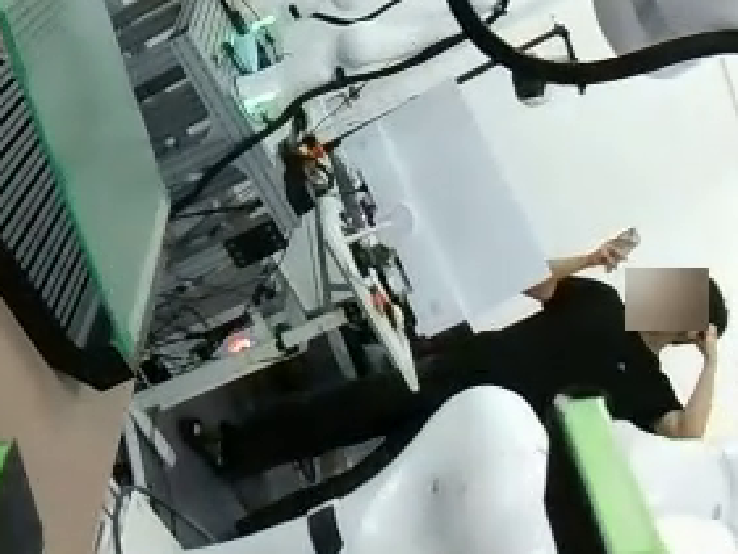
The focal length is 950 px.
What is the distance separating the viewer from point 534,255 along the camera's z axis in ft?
8.689

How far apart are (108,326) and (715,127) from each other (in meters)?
4.794

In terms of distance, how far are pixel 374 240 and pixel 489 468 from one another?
1.984 meters

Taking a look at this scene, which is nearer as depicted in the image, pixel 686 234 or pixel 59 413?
pixel 59 413

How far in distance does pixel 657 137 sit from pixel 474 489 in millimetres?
4457

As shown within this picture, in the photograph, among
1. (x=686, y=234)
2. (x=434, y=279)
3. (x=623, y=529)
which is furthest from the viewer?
(x=686, y=234)

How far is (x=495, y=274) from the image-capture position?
267.8 centimetres

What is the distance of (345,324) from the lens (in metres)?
2.967

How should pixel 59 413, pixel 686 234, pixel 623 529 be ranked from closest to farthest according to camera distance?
1. pixel 623 529
2. pixel 59 413
3. pixel 686 234

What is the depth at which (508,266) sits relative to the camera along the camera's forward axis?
2666mm

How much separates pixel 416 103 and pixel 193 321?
92.7 cm

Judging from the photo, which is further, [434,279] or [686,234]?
[686,234]

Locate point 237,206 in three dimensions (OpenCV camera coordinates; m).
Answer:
(-0.355, -0.192, 2.575)

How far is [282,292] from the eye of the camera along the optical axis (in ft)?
9.335

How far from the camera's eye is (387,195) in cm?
272.2

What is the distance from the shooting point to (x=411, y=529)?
0.793m

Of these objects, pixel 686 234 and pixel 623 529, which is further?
pixel 686 234

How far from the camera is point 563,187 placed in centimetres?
497.5

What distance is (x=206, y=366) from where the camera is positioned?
9.293 feet

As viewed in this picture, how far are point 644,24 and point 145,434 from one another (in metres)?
2.280

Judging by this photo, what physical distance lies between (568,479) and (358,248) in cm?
262.7

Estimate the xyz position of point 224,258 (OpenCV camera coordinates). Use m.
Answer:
(-0.396, -0.049, 2.613)

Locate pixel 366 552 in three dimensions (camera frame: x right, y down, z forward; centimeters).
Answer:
(0.3, 23.0, 78.0)
